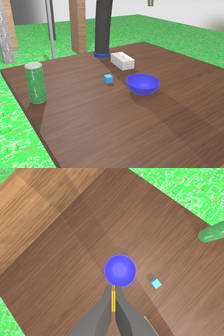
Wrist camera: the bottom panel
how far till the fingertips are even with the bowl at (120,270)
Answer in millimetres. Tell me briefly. The gripper's remaining advance to be level with the bowl at (120,270) is 296 millimetres.
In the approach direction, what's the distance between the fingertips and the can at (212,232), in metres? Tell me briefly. The approach depth from the fingertips to the can at (212,232) is about 0.233 metres.
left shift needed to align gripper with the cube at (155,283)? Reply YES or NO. NO.
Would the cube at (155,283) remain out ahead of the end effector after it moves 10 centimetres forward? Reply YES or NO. YES.
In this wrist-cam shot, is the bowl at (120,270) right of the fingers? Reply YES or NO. YES.
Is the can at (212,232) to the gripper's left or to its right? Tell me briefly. To bring the tool in line with the can at (212,232), nudge it right.
